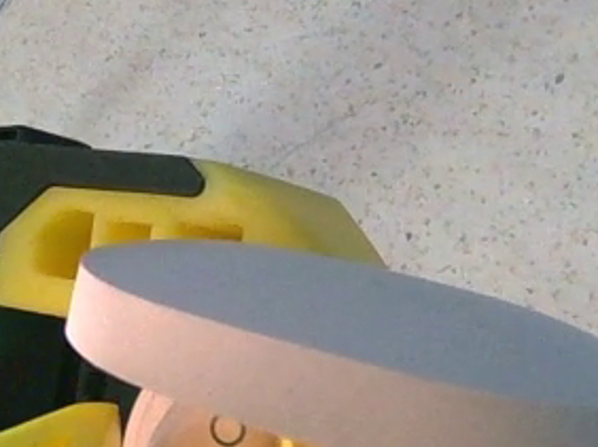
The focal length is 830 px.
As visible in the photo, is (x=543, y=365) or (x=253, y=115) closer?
(x=543, y=365)

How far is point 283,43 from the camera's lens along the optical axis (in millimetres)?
493

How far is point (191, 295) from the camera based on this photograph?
0.082 metres

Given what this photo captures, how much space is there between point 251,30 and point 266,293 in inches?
17.25

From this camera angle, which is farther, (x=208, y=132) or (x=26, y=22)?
(x=26, y=22)

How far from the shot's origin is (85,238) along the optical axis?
0.131 meters

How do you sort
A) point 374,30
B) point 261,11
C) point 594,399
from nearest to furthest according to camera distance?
point 594,399, point 374,30, point 261,11

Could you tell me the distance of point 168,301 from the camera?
3.11 inches

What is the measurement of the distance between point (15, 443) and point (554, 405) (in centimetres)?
4.8

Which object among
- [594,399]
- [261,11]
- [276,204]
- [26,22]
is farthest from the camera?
[26,22]

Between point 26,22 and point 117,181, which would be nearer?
point 117,181

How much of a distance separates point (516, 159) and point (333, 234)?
30.6 cm

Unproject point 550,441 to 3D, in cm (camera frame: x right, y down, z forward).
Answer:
(2.0, 1.8, 7.4)

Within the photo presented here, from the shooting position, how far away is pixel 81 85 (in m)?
0.566

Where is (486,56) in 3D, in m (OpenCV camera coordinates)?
(0.095, -0.086, 0.434)

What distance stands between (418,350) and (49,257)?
0.070 m

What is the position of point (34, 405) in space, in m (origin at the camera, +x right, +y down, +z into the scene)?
(-0.053, 0.036, 0.164)

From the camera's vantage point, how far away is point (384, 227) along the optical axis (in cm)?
44.0

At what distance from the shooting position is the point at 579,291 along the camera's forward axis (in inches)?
15.45

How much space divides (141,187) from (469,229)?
315 millimetres

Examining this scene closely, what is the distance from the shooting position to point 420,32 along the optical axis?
45.3 cm

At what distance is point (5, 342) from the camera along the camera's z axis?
0.158 metres
